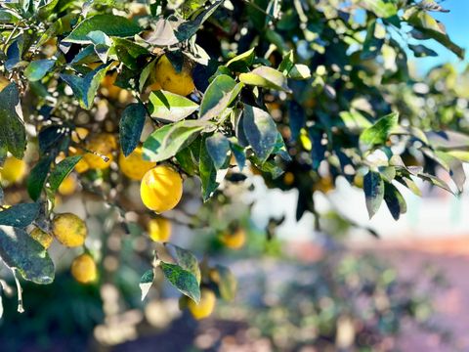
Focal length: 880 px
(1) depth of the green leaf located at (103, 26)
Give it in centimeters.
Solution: 117.6 cm
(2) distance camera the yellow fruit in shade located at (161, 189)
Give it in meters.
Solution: 1.251 m
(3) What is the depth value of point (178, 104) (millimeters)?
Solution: 1145 mm
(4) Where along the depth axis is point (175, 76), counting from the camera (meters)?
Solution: 1.194 m
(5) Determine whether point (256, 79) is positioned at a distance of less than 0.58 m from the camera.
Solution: No
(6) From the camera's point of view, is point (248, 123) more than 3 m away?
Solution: No
